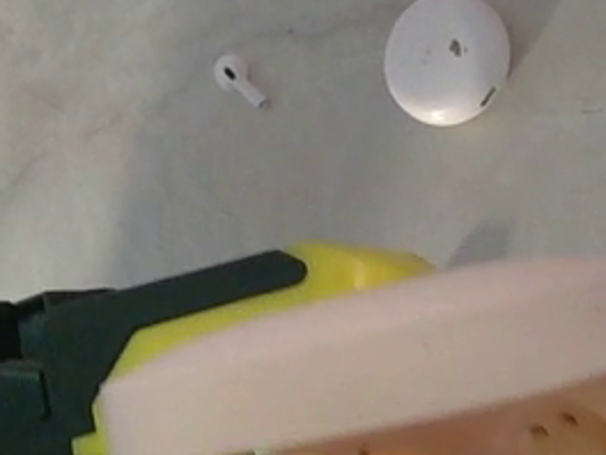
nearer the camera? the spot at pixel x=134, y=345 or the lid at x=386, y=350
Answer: lid at x=386, y=350
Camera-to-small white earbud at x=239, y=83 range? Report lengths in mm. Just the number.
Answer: 400
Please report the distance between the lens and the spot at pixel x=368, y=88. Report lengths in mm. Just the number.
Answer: 365
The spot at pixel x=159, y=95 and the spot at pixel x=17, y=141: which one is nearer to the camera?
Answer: spot at pixel x=159, y=95
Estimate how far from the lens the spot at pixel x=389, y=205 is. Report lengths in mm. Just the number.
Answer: 353
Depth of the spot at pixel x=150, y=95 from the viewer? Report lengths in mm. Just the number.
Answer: 458
